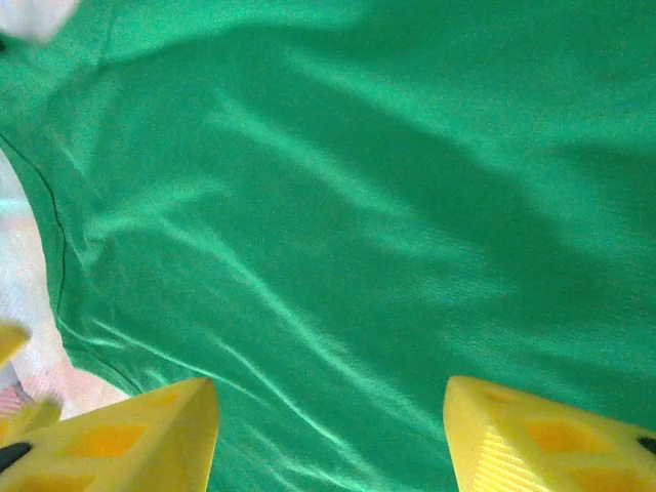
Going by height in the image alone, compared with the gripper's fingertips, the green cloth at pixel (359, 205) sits higher.
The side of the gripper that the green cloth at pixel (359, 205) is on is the right.
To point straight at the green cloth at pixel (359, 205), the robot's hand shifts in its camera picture up.
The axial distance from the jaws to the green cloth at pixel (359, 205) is 2.5 inches.
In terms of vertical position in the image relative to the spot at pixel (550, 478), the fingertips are further up.
